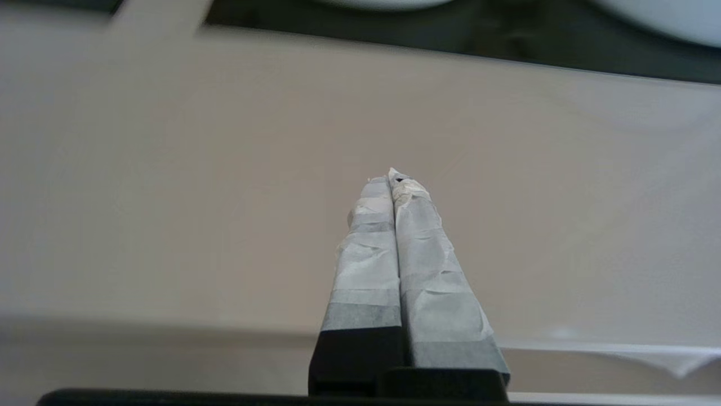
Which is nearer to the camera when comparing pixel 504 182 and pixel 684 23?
pixel 504 182

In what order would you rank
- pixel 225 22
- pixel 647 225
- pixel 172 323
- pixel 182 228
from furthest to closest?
pixel 225 22, pixel 647 225, pixel 182 228, pixel 172 323

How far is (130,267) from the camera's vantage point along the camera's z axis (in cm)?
23.6

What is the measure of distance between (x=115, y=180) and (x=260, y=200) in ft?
0.348

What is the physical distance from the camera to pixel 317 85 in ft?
1.069

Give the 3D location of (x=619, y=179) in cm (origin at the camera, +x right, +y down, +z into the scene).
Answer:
(22.0, -2.0, 30.6)

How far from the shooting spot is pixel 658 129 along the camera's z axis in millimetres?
337

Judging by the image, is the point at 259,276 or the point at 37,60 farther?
the point at 37,60

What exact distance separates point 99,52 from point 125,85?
0.159 feet

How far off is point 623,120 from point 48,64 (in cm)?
51.2

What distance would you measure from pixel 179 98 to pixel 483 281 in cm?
28.0

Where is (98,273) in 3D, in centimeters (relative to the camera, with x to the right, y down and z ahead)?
(-16.9, 4.5, 23.2)

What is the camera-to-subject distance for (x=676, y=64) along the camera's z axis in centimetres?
38.3

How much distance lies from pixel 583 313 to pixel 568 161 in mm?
131

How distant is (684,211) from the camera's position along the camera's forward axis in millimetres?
295

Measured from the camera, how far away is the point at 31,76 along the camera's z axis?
0.967ft

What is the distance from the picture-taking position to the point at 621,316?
0.813 ft

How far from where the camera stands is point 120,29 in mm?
332

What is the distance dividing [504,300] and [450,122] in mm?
157

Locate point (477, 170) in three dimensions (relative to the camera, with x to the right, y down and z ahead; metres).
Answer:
(0.095, -0.027, 0.298)

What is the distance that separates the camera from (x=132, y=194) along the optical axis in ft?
0.852

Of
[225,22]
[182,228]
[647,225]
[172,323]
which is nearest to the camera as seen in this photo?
[172,323]

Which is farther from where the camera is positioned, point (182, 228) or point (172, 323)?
point (182, 228)
